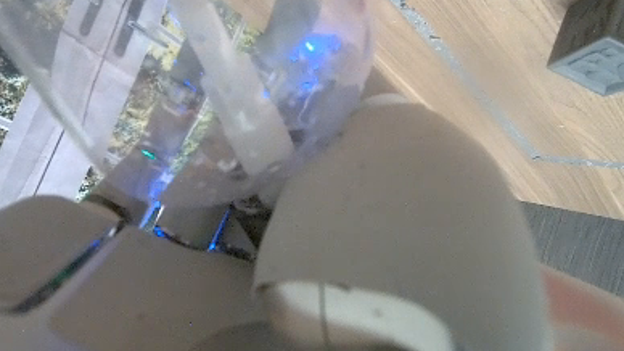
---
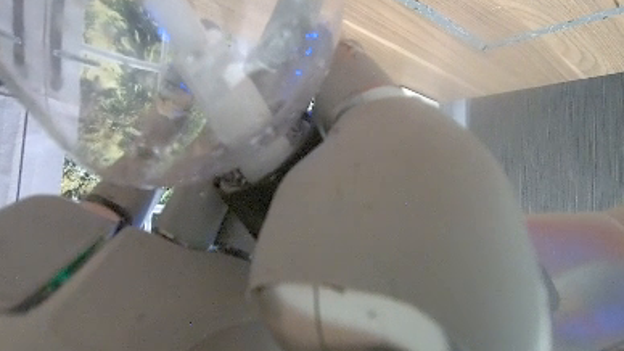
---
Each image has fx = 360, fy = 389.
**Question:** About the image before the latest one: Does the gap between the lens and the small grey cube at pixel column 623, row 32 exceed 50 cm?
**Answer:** No

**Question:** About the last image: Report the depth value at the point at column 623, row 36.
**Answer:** Around 52.9 cm

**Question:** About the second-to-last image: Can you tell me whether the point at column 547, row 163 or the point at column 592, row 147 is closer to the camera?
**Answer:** The point at column 592, row 147

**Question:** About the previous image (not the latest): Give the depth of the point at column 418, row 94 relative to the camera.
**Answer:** Around 56.9 cm

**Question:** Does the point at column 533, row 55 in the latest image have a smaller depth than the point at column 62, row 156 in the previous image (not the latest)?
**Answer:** No

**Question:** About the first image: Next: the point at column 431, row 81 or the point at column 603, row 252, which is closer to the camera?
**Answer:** The point at column 431, row 81

